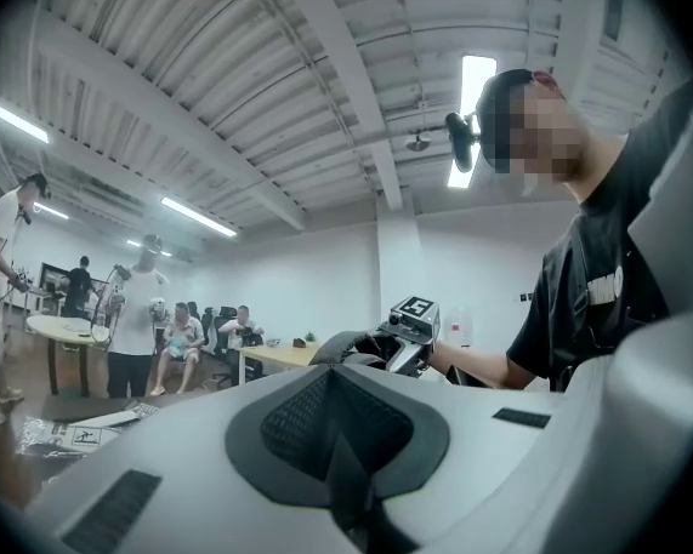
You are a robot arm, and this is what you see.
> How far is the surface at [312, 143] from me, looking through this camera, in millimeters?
1603 mm
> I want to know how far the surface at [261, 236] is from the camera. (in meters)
3.135 m
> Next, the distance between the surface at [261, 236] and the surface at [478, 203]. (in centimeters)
351.0 cm
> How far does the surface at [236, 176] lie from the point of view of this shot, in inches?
64.5 in
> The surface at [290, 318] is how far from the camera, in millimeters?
2704 mm
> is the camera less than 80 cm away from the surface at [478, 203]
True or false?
false
